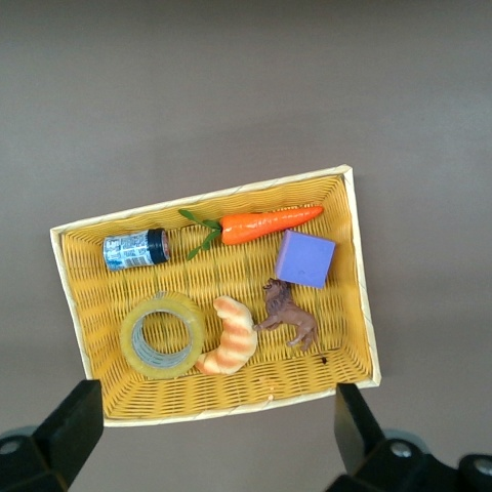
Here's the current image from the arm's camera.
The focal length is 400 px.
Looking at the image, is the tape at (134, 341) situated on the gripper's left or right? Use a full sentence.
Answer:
Compared with the jaws, the tape at (134, 341) is off to the left.
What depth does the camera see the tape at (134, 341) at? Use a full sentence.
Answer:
The tape at (134, 341) appears at a camera distance of 538 mm.
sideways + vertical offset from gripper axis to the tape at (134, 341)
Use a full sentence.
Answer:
To center the tape at (134, 341) on the tool axis, the gripper moves 140 mm to the left and 111 mm down.
